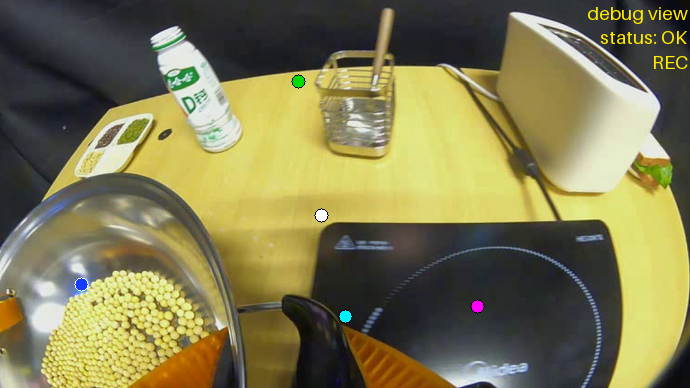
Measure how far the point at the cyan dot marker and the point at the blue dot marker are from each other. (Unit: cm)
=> 23.2 cm
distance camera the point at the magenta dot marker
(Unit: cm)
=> 18.6 cm
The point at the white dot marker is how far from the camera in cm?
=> 30.7 cm
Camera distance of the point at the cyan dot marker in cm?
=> 19.3 cm
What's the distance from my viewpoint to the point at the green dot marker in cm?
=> 50.1 cm
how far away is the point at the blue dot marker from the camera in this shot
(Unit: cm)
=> 17.3 cm
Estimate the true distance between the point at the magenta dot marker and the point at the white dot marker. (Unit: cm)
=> 18.5 cm
